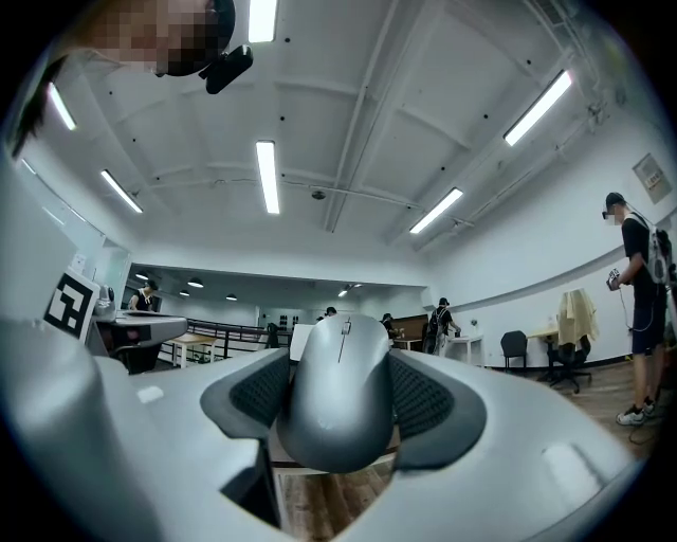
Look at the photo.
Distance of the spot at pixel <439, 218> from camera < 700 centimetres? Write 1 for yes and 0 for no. 1
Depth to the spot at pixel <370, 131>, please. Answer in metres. 1.731 metres or so.
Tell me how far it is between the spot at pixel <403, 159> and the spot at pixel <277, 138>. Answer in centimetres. Around 207.3 centimetres.
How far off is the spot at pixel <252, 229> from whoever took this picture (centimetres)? I'd say 358.1 centimetres.
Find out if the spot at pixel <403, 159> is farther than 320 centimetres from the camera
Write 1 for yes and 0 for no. 0
